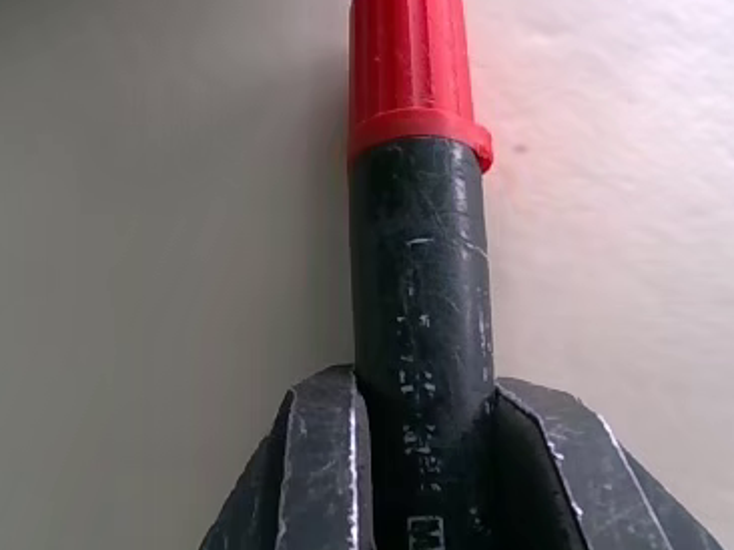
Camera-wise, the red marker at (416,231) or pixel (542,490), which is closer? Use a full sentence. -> In the comparison between the red marker at (416,231) and pixel (542,490), the closer to the camera is pixel (542,490).
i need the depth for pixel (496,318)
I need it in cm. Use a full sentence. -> Pixel (496,318) is at a depth of 10.7 cm.
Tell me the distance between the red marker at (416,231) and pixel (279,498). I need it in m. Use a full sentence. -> Measured point to point, the red marker at (416,231) and pixel (279,498) are 0.038 m apart.
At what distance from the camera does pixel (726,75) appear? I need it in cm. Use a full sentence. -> The camera is separated from pixel (726,75) by 12.3 cm.
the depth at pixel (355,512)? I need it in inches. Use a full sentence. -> The z-distance from the camera to pixel (355,512) is 2.6 in.
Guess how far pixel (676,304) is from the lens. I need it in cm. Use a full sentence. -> The range from the camera to pixel (676,304) is 10.7 cm.
